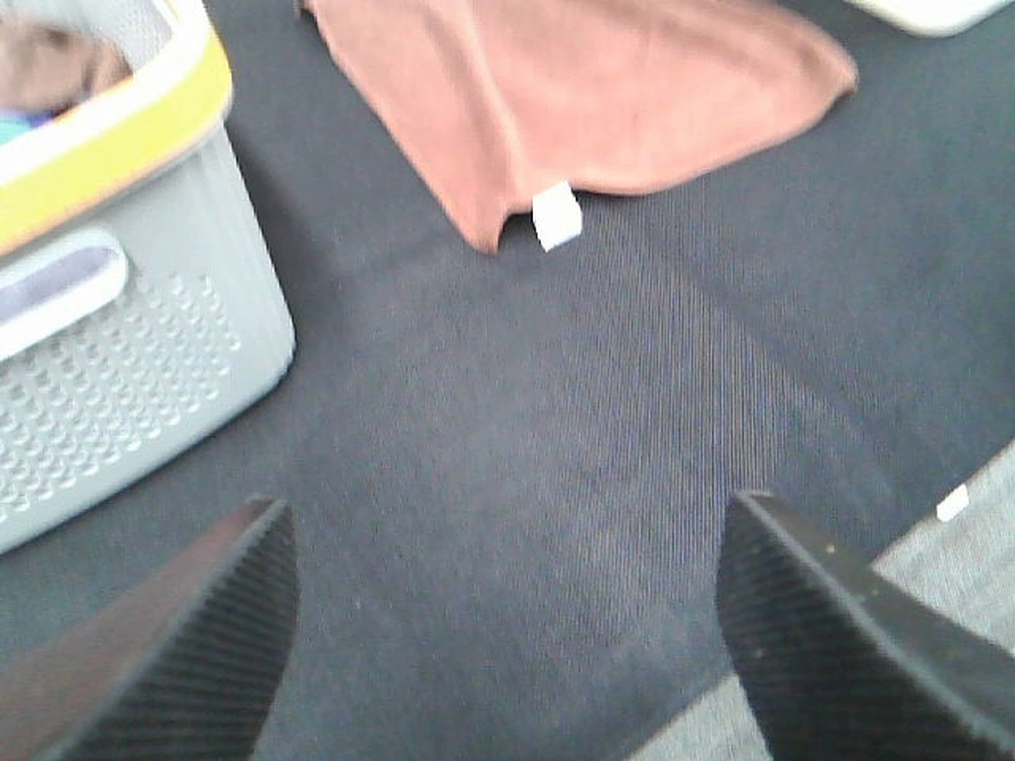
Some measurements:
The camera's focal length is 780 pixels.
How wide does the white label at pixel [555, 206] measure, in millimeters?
31 millimeters.
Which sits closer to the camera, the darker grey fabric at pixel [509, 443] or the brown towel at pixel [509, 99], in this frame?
The darker grey fabric.
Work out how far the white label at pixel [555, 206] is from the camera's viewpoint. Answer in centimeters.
48.5 centimeters.
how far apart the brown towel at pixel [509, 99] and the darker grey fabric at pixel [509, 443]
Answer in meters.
0.280 meters.
